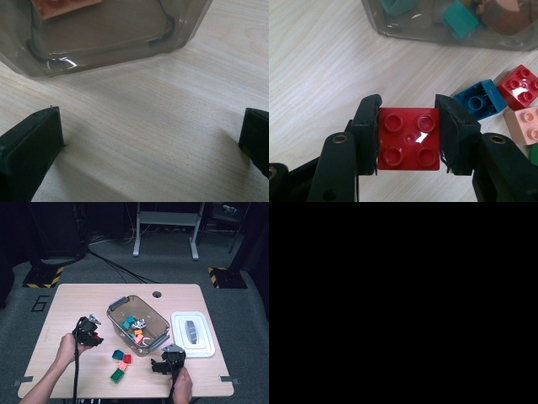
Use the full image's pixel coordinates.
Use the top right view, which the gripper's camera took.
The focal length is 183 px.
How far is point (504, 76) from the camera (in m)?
0.190
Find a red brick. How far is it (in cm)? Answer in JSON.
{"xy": [407, 139], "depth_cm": 9.4}
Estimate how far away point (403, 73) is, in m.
0.200
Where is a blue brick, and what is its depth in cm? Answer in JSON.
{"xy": [479, 100], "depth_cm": 17.6}
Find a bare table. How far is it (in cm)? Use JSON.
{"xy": [290, 63], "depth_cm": 20.7}
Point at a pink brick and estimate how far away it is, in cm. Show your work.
Position in the image: (531, 124)
Opposite edges: (527, 108), (536, 142)
Apparent size = √((536 - 527)² + (142 - 108)²) = 35 px
True size ≈ 3.1 cm
Distance from the camera = focal length · true size / apparent size = 183 · 3.1 / 35 = 16.2 cm
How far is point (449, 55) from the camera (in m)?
0.203
